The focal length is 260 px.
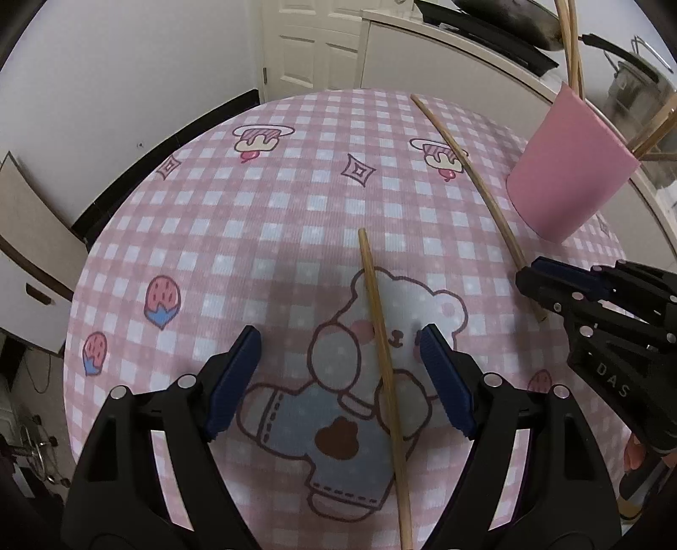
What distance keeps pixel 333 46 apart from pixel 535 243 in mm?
1168

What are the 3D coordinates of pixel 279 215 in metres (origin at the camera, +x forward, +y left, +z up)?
(0.154, 0.037, 0.028)

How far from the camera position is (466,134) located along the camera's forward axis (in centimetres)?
21.8

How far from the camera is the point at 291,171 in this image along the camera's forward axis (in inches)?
6.78

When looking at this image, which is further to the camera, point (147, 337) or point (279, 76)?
point (279, 76)

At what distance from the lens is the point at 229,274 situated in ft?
0.437

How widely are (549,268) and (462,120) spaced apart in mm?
191

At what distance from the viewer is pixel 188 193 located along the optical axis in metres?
0.158

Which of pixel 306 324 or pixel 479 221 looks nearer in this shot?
pixel 306 324

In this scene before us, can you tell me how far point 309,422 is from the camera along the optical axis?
4.04 inches

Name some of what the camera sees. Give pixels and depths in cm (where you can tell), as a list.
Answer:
- steel pot [638, 85]
- cup [567, 178]
- pink checked cloth [253, 220]: 15.1 cm
- white counter [444, 50]: 29.9 cm
- white door [308, 38]: 87.8 cm

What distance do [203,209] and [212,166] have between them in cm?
4.3

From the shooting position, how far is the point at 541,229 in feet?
0.536

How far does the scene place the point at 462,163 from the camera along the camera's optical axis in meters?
0.193

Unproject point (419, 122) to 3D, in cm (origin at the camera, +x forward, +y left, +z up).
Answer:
(21.8, -7.5, 13.2)

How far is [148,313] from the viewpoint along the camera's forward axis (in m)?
0.117

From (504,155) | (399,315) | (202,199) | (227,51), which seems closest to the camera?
(399,315)

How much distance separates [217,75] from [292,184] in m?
1.463
